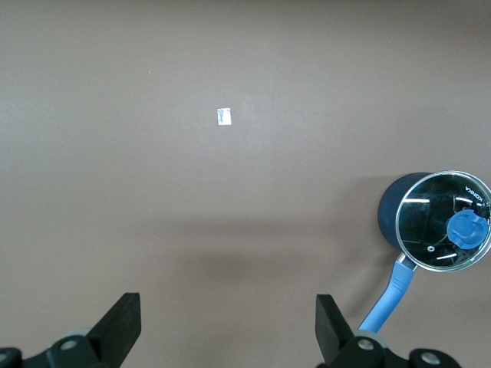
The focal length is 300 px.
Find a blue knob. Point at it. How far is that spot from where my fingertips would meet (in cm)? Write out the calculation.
Where the fingertips would meet: at (229, 299), depth: about 16.4 cm
Blue knob: at (468, 229), depth: about 44.5 cm
Forward = object depth - fingertip depth = 44.5 - 16.4 = 28.1 cm
Right of the fingertips: about 34.3 cm
Down from the fingertips: about 0.2 cm
Distance = sqrt(forward^2 + right^2 + down^2) = sqrt(28.1^2 + 34.3^2 + 0.2^2) = 44.3 cm
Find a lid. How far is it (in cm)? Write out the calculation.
Location: (442, 221)
Opposite edges: (443, 172), (443, 271)
Span in the image = 271 - 172 = 99 px
True span: about 16.6 cm
Depth = focal length * true span / span in the image = 300 * 16.6 / 99 = 50.3 cm
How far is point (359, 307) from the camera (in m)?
0.59
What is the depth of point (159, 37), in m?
0.54
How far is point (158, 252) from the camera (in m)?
0.58
